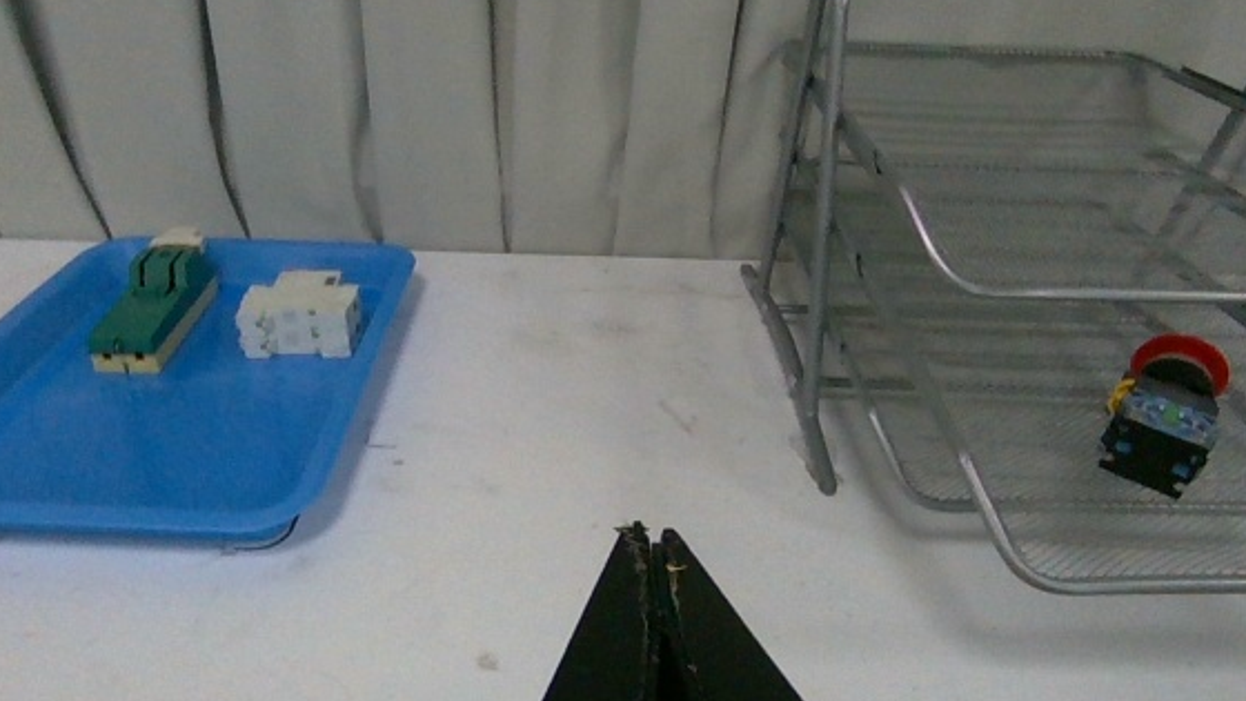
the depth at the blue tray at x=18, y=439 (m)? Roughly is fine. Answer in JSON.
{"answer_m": 0.53}
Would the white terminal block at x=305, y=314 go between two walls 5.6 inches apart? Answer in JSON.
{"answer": true}
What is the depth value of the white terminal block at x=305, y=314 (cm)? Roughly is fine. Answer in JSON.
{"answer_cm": 61}
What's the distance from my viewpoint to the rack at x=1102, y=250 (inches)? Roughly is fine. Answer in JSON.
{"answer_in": 24}
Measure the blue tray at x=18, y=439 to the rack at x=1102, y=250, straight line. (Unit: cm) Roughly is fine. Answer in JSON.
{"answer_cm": 72}
